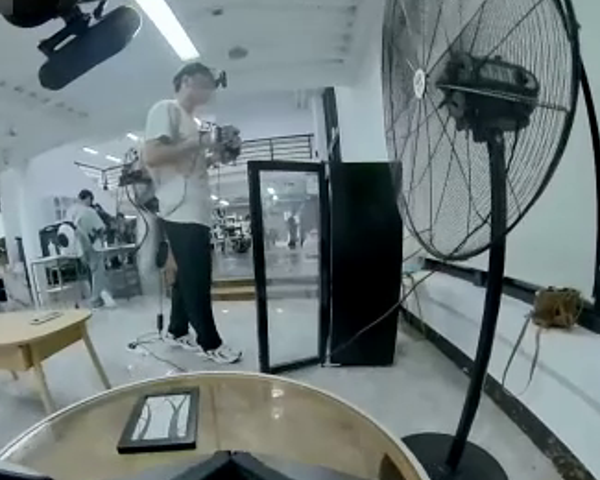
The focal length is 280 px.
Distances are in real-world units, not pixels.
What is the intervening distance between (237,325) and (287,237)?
1196mm

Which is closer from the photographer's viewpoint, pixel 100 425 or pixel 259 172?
pixel 100 425

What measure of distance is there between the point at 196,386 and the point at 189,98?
5.294 ft

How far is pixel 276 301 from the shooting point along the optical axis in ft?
4.45

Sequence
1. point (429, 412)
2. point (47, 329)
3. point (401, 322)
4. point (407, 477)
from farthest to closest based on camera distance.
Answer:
point (401, 322)
point (429, 412)
point (47, 329)
point (407, 477)

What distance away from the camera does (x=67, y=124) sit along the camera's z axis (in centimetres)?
339.3

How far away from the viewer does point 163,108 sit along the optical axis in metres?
1.39

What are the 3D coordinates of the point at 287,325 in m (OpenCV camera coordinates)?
(-0.058, 0.439, 1.401)

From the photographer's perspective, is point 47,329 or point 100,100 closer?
point 47,329

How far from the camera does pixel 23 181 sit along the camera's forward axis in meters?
3.60

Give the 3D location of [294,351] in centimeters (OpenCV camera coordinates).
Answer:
(-1.5, 59.6, 143.2)

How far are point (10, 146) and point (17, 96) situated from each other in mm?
1530

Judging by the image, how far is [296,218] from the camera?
4.601 ft

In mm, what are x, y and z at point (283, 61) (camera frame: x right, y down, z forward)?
(-133, -2387, 3644)

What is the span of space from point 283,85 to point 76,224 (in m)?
3.19

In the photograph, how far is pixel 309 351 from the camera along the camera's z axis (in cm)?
148.3

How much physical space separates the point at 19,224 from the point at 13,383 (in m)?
4.28

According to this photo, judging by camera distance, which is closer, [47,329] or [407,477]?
[407,477]

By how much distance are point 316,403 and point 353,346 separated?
3.703 ft

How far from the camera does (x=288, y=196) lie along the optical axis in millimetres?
1375

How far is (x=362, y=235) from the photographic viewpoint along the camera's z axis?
1448 mm

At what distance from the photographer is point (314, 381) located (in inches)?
51.50

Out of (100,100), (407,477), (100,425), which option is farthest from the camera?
(100,100)
